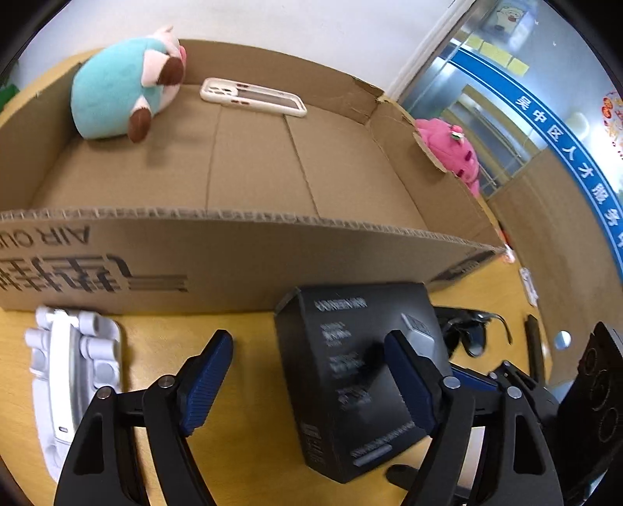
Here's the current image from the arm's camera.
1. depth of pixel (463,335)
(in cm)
21.2
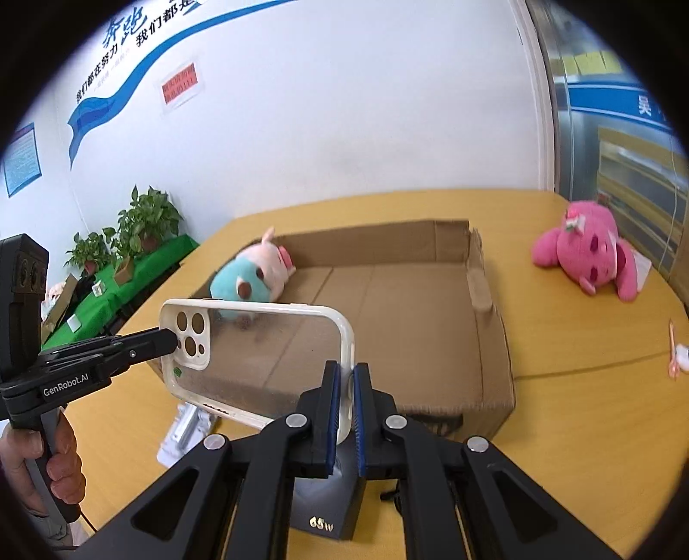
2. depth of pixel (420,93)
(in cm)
65.7
